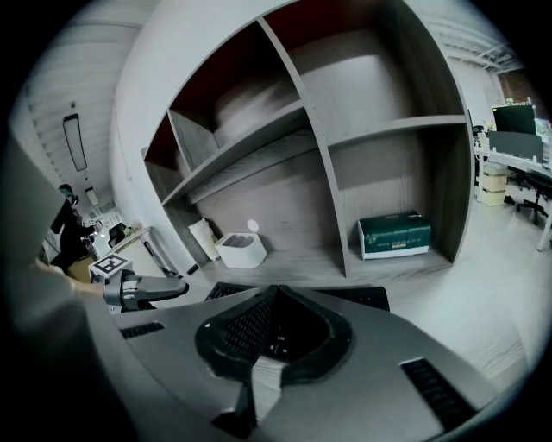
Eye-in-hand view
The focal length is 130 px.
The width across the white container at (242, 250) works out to 0.129 m.
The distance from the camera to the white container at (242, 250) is 0.410 m.
